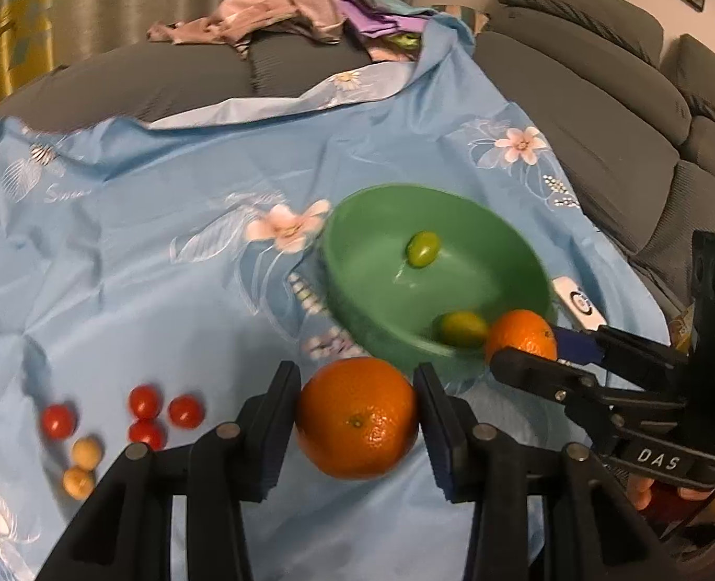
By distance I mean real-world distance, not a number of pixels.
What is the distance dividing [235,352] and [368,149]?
0.41 meters

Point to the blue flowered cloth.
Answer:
(151, 241)

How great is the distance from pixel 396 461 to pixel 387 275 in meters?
0.24

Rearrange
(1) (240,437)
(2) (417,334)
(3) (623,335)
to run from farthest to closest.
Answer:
(2) (417,334), (3) (623,335), (1) (240,437)

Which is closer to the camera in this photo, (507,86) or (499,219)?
(499,219)

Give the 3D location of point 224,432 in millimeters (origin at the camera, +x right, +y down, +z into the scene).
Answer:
(-35, 37, 73)

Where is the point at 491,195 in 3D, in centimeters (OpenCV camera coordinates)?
(23.6, -16.8, 51.2)

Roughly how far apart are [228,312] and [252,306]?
2.3 centimetres

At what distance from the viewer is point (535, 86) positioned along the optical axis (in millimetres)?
592

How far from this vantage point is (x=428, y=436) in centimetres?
8.9

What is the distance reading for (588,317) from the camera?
12.99 inches

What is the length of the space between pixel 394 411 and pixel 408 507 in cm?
14.6

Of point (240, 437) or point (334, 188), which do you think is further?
point (334, 188)

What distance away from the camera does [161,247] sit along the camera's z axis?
271 mm

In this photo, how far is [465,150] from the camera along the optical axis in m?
0.59

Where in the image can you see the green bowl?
(360, 283)

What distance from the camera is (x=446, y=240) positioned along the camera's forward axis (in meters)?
0.35

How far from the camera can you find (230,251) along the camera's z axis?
0.30m

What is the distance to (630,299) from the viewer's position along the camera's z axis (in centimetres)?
41.0
